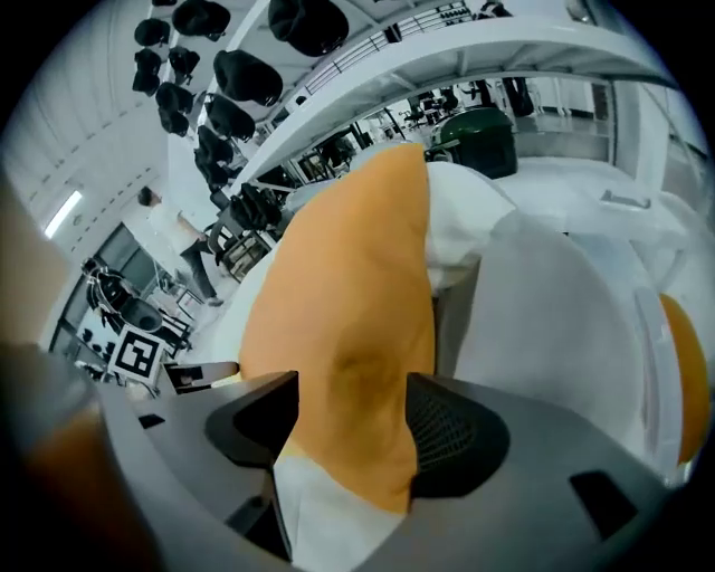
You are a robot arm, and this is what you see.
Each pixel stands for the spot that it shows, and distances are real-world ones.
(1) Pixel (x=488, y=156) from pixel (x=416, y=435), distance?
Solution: The vector from pixel (x=488, y=156) to pixel (x=416, y=435) has a length of 0.779 metres.
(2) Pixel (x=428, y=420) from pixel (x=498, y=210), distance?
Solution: The vector from pixel (x=428, y=420) to pixel (x=498, y=210) has a length of 0.223 metres.
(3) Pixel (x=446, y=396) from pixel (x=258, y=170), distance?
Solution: The vector from pixel (x=446, y=396) to pixel (x=258, y=170) has a length of 0.931 metres.
